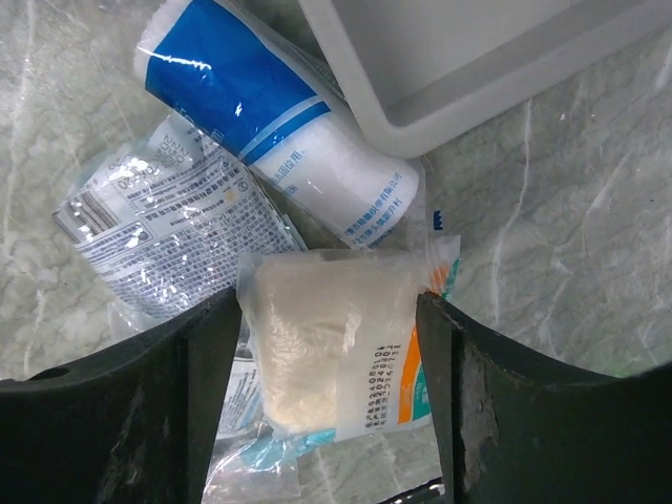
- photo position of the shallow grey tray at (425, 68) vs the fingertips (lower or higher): higher
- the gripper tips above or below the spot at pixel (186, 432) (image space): above
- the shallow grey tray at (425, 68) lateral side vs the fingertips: right
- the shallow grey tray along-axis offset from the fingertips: 4 centimeters
